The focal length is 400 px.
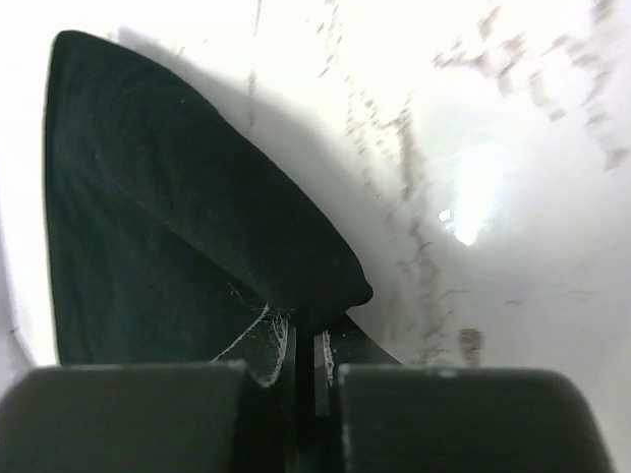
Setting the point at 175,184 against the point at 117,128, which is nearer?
the point at 175,184

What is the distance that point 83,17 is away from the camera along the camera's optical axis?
0.265 meters

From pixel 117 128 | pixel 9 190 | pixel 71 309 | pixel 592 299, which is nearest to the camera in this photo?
pixel 592 299

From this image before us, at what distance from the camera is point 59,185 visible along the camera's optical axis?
0.773 feet

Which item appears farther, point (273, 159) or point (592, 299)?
point (273, 159)

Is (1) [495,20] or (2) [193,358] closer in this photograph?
(1) [495,20]

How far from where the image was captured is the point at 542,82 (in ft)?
0.315

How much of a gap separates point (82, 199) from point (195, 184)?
11.3 centimetres

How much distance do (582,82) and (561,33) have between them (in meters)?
0.013

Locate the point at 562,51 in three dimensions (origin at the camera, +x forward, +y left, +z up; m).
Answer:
(0.092, -0.058, 0.043)

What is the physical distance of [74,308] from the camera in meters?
0.258

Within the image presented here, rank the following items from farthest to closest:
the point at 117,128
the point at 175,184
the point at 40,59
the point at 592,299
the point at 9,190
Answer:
the point at 9,190
the point at 40,59
the point at 117,128
the point at 175,184
the point at 592,299

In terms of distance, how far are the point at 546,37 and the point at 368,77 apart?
51 millimetres

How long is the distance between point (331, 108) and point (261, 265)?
6.0 cm

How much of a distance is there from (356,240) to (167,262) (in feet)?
0.323

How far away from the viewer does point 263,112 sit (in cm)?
16.3

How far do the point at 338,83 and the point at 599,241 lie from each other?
0.090 m

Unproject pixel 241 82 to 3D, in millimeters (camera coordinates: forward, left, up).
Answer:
(169, 32, 66)

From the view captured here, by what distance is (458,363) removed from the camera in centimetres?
12.2

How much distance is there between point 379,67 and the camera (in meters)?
0.125

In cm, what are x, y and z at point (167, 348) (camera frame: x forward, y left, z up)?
(19.9, 7.4, -5.6)

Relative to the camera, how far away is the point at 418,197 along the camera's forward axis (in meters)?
0.123

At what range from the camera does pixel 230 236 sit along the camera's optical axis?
143 millimetres
